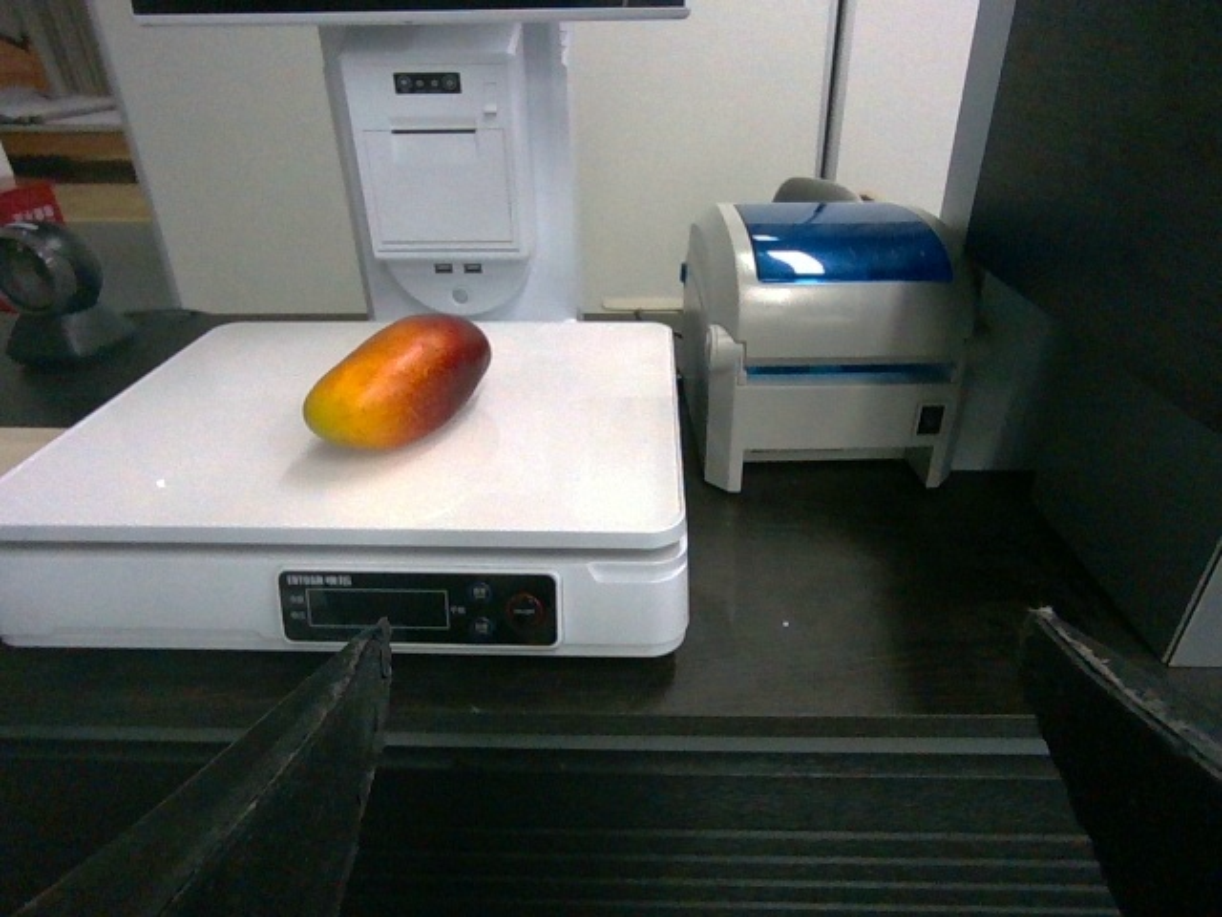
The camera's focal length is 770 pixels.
Input: x, y, z in mm of the mango relative to the camera (x right, y down, z forward)?
Output: (-117, -43, 390)
Input: What would the coordinates of the white printer be in the camera's reference frame (x right, y down, z forward), in mm?
Output: (125, -103, 480)
